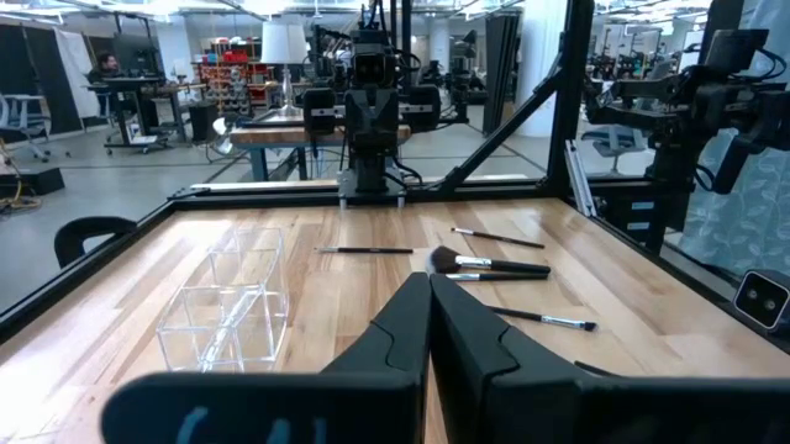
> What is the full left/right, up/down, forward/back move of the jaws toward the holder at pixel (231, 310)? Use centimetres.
Left by 19.0 centimeters, down by 17.6 centimeters and forward by 27.5 centimeters
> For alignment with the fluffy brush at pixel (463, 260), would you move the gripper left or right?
Right
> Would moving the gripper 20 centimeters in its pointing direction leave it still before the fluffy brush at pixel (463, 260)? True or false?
True
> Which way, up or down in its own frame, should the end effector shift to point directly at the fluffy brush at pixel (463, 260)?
Down
